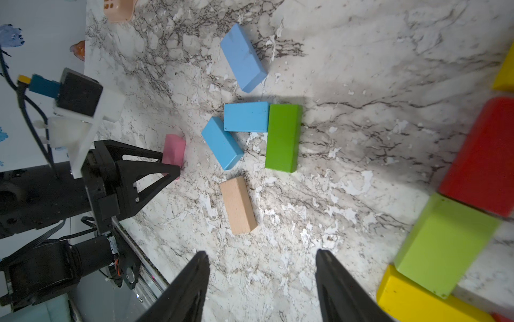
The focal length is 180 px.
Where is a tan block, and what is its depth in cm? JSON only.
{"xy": [237, 204], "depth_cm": 20.9}
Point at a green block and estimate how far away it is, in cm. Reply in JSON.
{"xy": [284, 137], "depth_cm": 17.3}
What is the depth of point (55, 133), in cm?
16.2
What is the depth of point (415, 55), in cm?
13.1
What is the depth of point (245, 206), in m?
0.21
